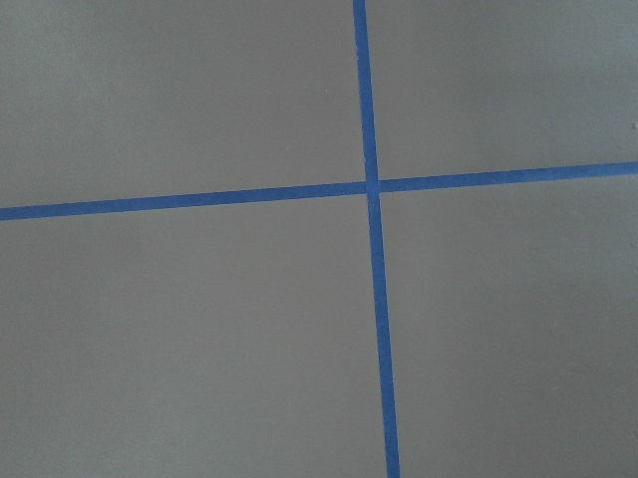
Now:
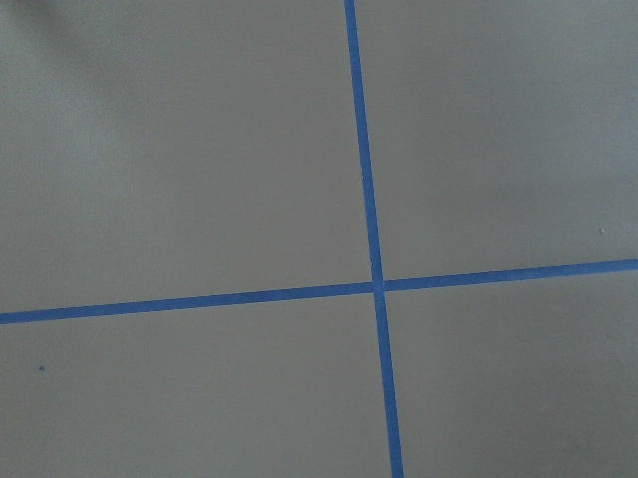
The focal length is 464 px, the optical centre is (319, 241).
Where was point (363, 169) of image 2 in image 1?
[358, 48]
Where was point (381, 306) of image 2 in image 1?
[375, 208]
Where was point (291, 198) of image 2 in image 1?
[273, 82]
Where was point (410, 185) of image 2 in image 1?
[413, 68]
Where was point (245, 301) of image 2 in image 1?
[219, 202]
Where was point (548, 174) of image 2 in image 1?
[577, 57]
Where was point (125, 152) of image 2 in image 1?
[75, 25]
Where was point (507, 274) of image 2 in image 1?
[522, 174]
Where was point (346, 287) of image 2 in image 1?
[335, 187]
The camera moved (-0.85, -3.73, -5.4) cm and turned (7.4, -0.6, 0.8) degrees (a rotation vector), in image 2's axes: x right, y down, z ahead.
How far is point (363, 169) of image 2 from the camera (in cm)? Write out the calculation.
Same point in image 1: (358, 48)
Lens distortion: small
Without the rotation = (358, 48) rotated by (-7.4, 0.6, -0.8) degrees = (359, 114)
Disparity in y = 114 - 169 = -55 px
Pixels from centre = 114 - 241 = -127 px
Depth = (focal length · move down - pixels from centre · move ahead) / disparity = (464 · (-3.73) - (-127) · (-5.4)) / (-55) = (-1730.72 - 685.8) / (-55) = -2416.52 / (-55) = 43.9 cm
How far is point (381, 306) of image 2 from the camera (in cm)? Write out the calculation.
Same point in image 1: (375, 208)
Lens distortion: small
Without the rotation = (375, 208) rotated by (-7.4, 0.6, -0.8) degrees = (380, 267)
Disparity in y = 267 - 306 = -39 px
Pixels from centre = 267 - 241 = 26 px
Depth = (focal length · move down - pixels from centre · move ahead) / disparity = (464 · (-3.73) - 26 · (-5.4)) / (-39) = (-1730.72 - (-140.4)) / (-39) = -1590.32 / (-39) = 40.8 cm
